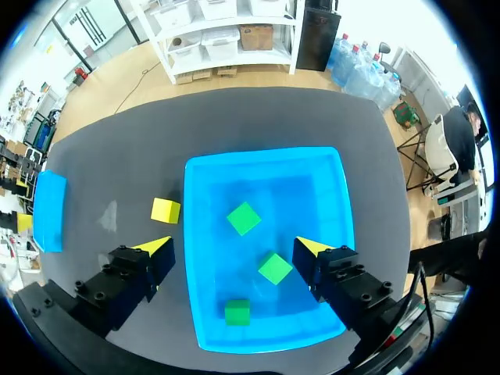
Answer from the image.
1. If I poke the left side of the yellow cube located at (166,210), as seen in the image, does it move closer to the green cube located at (244,218)?
(1) no
(2) yes
2
2. Nudge the yellow cube located at (166,210) a little rightward in the picture: are the green cube located at (244,218) and the yellow cube located at (166,210) then further apart or closer together?
(1) closer together
(2) further apart
1
